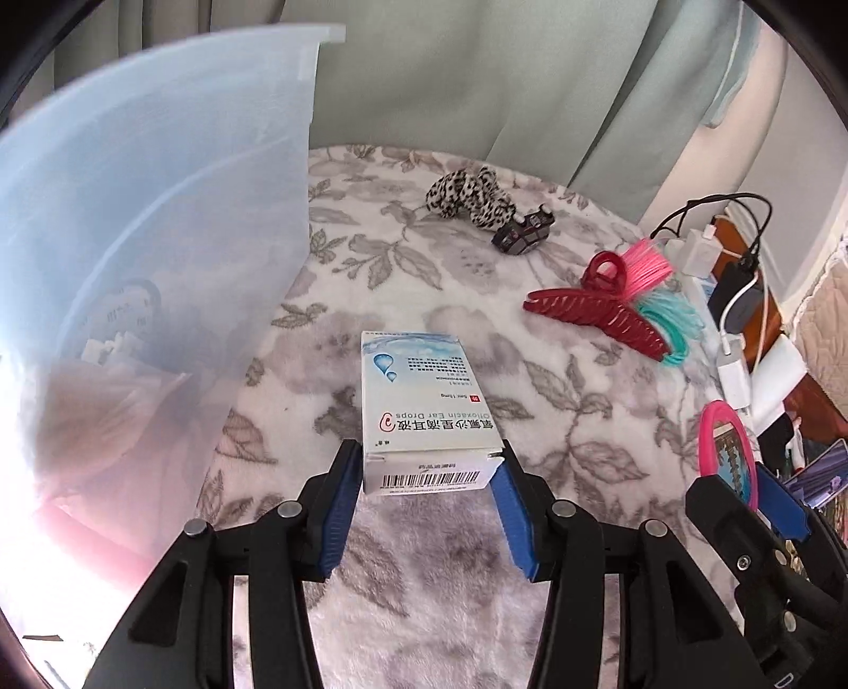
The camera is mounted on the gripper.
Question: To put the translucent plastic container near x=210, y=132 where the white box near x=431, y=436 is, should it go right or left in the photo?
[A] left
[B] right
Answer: [B]

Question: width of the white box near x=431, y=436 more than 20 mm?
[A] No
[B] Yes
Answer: [B]

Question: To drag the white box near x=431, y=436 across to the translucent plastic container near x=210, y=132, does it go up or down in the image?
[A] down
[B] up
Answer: [B]

